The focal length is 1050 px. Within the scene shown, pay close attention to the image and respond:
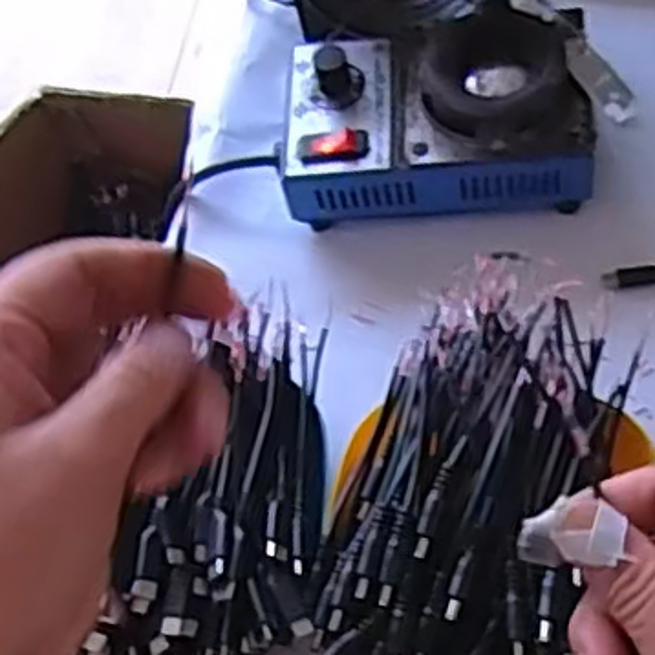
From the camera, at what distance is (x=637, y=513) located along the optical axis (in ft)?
0.928

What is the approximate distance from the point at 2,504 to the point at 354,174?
295mm

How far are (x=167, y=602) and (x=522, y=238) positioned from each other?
24.9cm

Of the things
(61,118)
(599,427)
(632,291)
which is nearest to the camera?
(599,427)

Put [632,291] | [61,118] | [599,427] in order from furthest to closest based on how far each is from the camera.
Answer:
[61,118] > [632,291] > [599,427]

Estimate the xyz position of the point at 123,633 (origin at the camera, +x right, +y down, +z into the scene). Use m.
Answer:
(-0.078, 0.119, 0.403)

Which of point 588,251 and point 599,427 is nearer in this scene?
point 599,427

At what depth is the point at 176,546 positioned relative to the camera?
41.5cm

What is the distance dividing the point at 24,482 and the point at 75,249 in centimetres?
7.5

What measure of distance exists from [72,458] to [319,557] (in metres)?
0.166

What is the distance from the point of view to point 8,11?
1.529 meters

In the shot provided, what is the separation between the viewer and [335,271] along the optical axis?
1.752 ft

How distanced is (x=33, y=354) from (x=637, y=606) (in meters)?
0.173

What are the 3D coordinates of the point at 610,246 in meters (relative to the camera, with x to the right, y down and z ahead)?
(0.138, -0.039, 0.514)

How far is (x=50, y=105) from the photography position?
2.800 ft

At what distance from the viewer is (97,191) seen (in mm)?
876

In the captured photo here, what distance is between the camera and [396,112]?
523mm

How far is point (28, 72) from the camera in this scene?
1.491 m

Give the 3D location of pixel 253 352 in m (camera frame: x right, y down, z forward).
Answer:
(-0.032, 0.012, 0.465)

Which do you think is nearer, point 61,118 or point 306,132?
point 306,132

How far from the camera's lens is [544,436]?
410 millimetres

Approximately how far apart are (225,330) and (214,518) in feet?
0.290

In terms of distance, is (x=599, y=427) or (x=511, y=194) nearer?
(x=599, y=427)
